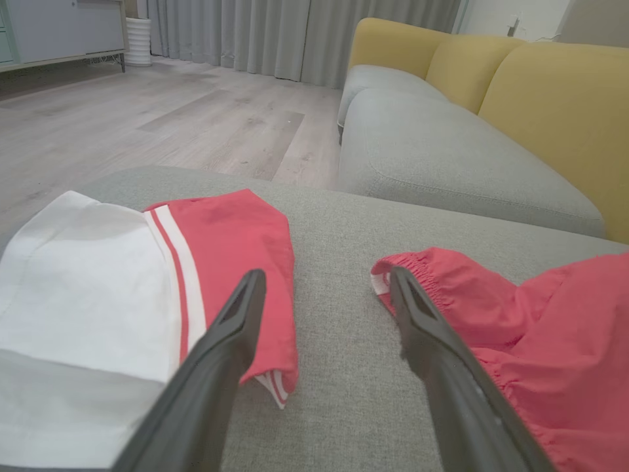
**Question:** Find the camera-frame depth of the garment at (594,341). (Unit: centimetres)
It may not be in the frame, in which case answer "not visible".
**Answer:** 18.7 cm

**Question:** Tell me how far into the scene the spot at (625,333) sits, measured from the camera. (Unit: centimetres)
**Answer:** 19.0 cm

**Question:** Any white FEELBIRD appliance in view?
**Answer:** No

